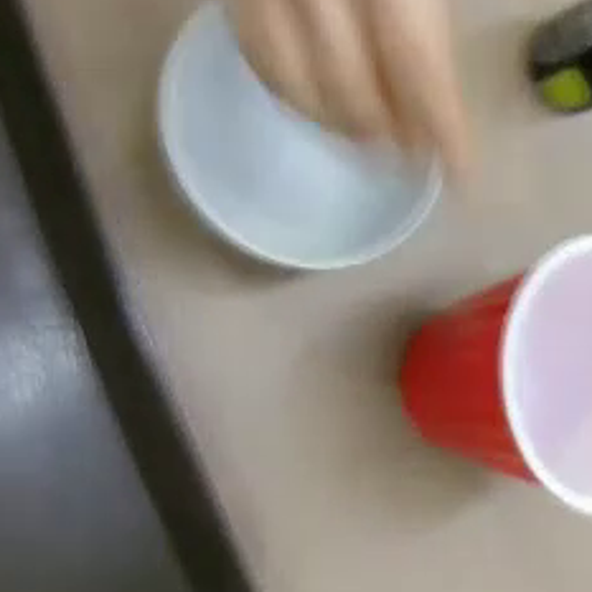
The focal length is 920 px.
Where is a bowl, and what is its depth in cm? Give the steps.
Position in the image: (303, 196)
Opposite edges: (161, 78), (392, 247)
Apparent size = sqrt((392 - 161)**2 + (247 - 78)**2) = 286 px
Physical size ~ 10.4 cm
Depth = focal length * physical size / apparent size = 920 * 10.4 / 286 = 33.5 cm
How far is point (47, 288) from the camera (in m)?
0.323
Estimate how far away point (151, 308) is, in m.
0.346
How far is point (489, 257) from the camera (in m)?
0.418
